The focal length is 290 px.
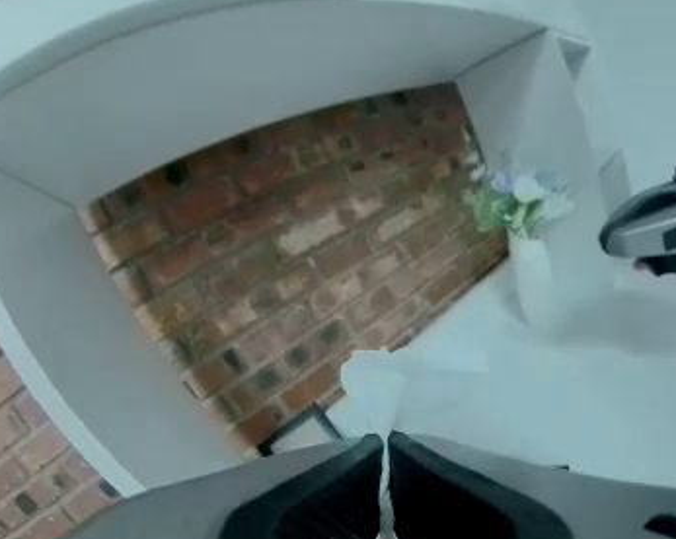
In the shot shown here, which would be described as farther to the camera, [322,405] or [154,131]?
[322,405]

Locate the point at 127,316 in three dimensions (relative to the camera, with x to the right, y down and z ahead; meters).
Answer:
(-0.237, 0.049, 0.298)

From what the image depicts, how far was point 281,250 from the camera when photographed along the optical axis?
1.565 feet

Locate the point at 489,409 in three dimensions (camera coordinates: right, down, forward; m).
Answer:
(0.234, 0.219, 0.392)

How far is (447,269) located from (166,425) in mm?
582

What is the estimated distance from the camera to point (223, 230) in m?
0.438

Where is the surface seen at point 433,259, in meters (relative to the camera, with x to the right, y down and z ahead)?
(0.204, -0.022, 0.611)

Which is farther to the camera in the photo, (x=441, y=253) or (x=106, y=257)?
(x=441, y=253)

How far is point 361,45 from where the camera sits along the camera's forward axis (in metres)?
0.272

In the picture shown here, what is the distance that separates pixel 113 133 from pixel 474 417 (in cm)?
55.9

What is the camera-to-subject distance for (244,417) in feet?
1.482

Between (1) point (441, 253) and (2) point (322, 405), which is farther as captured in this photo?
(1) point (441, 253)

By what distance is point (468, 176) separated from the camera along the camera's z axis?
0.655 metres

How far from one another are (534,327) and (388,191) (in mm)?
386

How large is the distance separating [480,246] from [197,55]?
0.676 metres

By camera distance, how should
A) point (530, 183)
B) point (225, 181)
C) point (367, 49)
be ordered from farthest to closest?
point (225, 181) → point (530, 183) → point (367, 49)

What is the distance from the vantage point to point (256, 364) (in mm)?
461

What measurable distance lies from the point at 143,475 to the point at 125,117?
25.9 cm

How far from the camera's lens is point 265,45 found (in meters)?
0.211

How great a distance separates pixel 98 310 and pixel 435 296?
576mm

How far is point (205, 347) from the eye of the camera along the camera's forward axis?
1.409ft

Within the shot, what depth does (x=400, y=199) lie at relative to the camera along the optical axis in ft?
1.875

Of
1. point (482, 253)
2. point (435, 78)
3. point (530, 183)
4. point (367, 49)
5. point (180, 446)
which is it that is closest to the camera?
point (180, 446)
